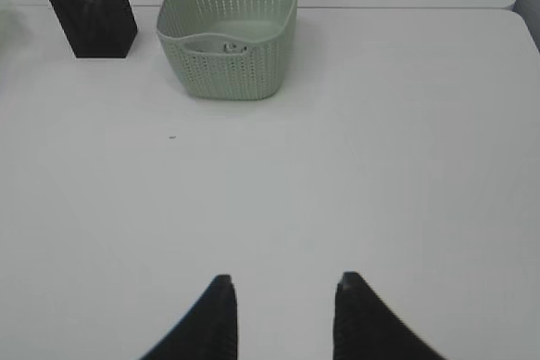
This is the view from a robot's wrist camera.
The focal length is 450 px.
How far does the basket at (209, 45) sit from the gripper fingertips?
around 44.0 centimeters
